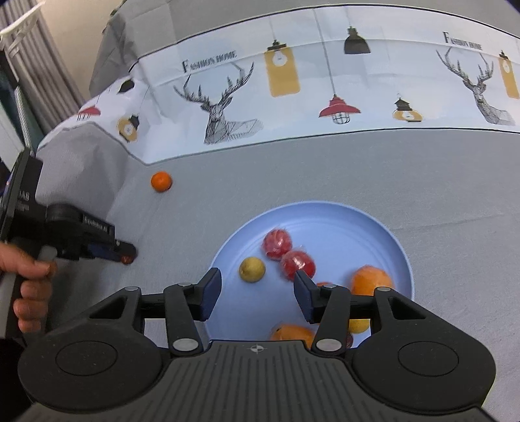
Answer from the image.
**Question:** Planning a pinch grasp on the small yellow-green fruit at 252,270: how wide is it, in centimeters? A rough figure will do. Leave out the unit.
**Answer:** 3

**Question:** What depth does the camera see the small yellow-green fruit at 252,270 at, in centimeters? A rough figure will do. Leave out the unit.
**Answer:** 24

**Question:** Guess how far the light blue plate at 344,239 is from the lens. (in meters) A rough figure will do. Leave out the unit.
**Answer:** 0.24

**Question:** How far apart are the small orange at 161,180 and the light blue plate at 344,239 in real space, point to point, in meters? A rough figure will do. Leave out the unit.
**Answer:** 0.30

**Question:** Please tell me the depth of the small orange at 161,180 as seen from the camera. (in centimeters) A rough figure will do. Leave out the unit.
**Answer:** 39

